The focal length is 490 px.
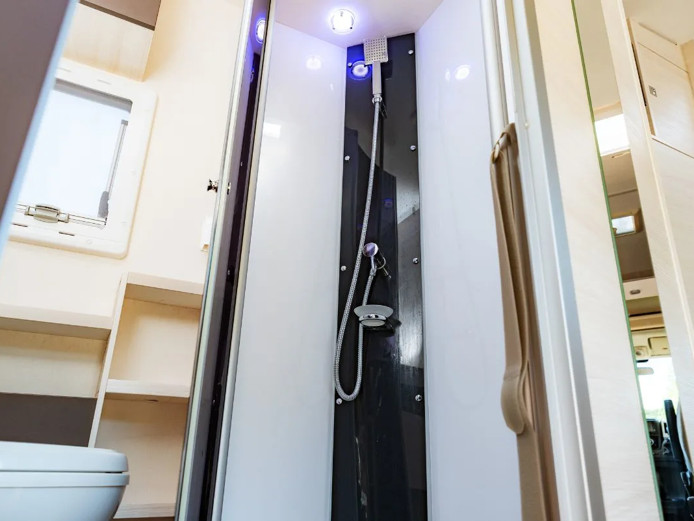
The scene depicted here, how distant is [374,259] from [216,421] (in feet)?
2.06

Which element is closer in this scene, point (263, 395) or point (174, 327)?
point (263, 395)

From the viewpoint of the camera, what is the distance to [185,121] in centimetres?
197

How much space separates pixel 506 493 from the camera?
1.03m

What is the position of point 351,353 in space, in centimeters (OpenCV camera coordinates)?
(1, 27, 142)

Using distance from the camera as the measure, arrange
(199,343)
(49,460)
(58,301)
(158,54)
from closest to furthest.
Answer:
(49,460), (199,343), (58,301), (158,54)

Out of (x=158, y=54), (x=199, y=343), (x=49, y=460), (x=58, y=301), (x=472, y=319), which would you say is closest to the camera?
(x=49, y=460)

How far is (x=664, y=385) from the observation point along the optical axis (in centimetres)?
69

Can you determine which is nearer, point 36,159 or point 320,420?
point 320,420

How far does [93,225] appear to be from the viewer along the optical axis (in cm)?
172

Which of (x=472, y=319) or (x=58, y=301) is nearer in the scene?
(x=472, y=319)

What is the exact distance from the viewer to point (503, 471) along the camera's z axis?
105 cm

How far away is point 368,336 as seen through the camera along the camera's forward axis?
1.42m

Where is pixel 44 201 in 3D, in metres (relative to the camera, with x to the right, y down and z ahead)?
(-1.05, -0.20, 1.71)

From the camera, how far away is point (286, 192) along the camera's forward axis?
61.4 inches

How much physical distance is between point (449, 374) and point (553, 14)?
0.84m

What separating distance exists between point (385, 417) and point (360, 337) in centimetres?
23

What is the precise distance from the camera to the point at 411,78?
5.61ft

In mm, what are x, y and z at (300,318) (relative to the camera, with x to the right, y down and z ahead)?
(-138, 172, 1447)

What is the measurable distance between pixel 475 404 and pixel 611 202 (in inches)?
24.5

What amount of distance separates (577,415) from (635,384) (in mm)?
117

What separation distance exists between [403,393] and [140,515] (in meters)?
0.82

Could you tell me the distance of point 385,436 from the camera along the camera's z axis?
1292 millimetres
